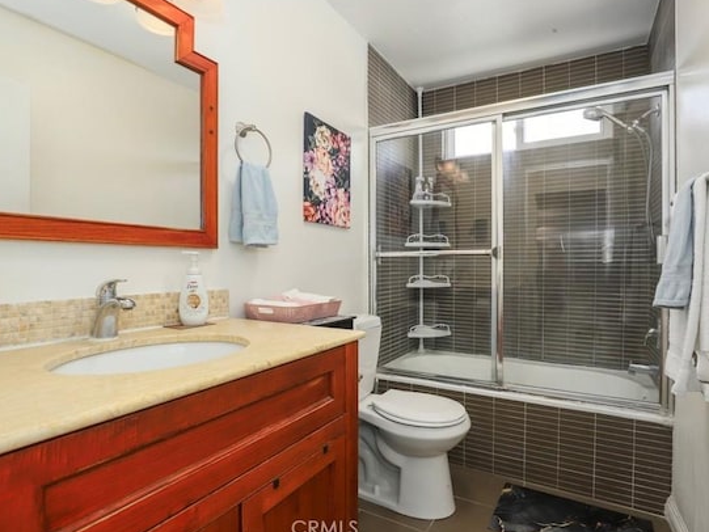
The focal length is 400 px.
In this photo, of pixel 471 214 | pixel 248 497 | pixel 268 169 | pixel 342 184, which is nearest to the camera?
pixel 248 497

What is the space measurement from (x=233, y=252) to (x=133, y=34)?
2.54 feet

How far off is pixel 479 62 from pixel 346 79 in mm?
1077

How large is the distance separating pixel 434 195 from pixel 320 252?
4.06 feet

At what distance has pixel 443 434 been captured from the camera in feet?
5.52

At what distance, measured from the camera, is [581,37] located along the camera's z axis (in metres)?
2.51

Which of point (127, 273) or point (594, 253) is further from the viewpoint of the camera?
point (594, 253)

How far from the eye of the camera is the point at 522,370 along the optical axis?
2.61 metres

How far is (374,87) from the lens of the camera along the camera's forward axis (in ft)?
8.75

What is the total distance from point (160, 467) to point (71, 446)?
0.52ft

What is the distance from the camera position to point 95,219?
1130 millimetres

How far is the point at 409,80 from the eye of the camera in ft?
10.2

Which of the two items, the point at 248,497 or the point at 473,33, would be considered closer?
the point at 248,497

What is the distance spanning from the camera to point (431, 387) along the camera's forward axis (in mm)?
2325

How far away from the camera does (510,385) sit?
2254mm

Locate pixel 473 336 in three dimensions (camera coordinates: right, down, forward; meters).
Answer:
(0.85, 0.50, 2.87)

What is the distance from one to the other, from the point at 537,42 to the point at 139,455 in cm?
300

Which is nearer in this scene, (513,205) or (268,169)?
(268,169)

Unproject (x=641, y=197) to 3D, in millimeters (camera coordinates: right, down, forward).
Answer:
(1664, -400, 2340)

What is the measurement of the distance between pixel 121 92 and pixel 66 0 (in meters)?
0.24

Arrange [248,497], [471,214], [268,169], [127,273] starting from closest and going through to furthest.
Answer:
[248,497] → [127,273] → [268,169] → [471,214]

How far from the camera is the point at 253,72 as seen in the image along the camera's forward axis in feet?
5.55

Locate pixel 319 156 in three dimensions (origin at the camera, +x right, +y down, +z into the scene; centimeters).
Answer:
(-18, -57, 209)
